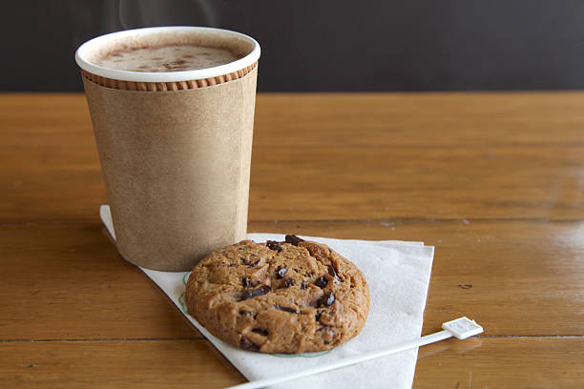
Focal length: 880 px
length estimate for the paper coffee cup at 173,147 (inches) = 4.8
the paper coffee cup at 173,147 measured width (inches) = 3.0
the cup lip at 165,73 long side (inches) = 3.4
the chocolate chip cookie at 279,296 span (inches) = 3.3
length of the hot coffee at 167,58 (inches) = 3.0
